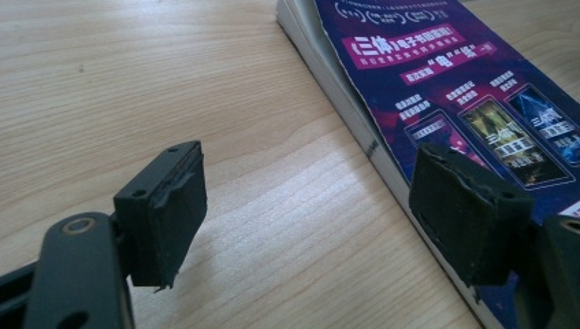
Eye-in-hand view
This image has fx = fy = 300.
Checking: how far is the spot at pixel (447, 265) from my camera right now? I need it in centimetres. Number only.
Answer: 13.4
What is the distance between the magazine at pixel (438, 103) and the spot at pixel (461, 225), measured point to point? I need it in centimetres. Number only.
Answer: 12.8
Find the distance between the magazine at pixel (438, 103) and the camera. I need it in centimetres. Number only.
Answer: 18.4
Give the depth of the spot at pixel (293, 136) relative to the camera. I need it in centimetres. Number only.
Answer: 16.2
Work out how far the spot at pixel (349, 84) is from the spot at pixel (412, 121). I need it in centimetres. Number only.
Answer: 4.2
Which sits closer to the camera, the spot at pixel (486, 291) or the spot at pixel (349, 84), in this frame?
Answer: spot at pixel (486, 291)
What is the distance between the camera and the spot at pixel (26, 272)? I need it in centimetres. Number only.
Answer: 5.9
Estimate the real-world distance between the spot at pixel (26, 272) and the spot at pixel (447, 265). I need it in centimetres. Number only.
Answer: 14.7
